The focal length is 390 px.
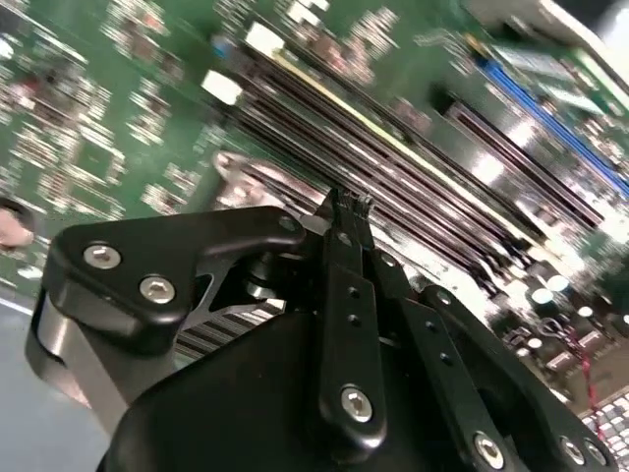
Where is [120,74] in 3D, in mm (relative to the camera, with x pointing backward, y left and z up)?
(-141, 70, 58)

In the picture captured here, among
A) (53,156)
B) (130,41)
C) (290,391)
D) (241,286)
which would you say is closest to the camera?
(290,391)

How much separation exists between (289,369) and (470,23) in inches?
5.14

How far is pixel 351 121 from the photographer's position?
14.9 cm

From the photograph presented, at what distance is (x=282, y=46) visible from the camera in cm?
13.7

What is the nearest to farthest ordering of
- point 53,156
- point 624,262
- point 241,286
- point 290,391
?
point 290,391 → point 241,286 → point 53,156 → point 624,262

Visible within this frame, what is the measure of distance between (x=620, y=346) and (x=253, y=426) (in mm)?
213

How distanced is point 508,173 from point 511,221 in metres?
0.023

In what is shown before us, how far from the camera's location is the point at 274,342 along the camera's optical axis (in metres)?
0.079

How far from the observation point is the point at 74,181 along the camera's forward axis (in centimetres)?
16.3

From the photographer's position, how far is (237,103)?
0.465 feet

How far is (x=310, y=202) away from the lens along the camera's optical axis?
167 mm

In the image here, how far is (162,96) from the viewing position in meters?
0.145

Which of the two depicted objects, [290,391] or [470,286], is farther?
[470,286]

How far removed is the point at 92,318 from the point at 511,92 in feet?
0.497

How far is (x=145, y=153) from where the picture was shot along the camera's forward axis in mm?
157

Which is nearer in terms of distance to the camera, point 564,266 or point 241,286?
point 241,286

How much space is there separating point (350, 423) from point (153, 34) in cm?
13.8

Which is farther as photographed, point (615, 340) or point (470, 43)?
point (615, 340)

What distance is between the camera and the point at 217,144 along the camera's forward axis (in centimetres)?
15.5

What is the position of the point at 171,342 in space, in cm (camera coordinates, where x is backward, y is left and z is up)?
(-7.4, 2.7, -2.1)

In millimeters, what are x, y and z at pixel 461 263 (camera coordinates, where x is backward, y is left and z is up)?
(-185, -71, -14)

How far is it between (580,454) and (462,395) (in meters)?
0.028
